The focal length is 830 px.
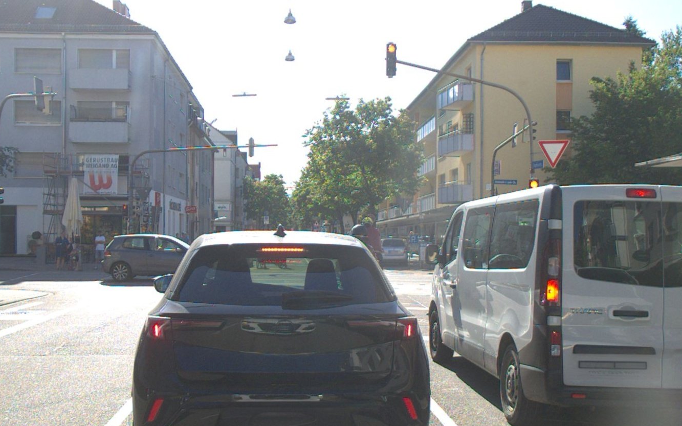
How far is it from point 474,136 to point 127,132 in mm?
19604

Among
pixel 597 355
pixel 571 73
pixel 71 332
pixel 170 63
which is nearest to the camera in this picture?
pixel 597 355

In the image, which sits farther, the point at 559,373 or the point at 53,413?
the point at 53,413

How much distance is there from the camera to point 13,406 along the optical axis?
24.1ft

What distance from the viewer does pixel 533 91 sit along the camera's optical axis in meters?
47.9

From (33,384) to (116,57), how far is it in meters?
40.7

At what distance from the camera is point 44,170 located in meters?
46.2

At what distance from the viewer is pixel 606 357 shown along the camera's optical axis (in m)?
6.29

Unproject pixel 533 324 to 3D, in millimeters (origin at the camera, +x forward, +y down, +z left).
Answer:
(6649, 852, -1534)

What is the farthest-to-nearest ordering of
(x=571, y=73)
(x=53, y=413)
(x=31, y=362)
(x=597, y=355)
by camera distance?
(x=571, y=73)
(x=31, y=362)
(x=53, y=413)
(x=597, y=355)

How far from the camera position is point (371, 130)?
5773 cm

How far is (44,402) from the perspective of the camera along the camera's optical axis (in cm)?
752

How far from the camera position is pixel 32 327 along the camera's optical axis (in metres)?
13.6

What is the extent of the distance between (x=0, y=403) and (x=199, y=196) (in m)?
66.3

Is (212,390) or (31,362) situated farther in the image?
(31,362)

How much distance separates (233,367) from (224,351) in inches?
6.0

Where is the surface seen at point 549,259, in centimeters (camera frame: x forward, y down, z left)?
(643, 34, -160)

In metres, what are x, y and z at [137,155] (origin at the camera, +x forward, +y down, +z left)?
(46.32, -3.12, 11.51)

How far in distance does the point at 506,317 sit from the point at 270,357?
3407mm

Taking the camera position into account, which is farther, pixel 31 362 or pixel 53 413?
pixel 31 362

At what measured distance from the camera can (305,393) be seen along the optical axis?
445 cm

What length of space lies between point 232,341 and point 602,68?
47.2 metres

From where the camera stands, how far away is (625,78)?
48.3 metres
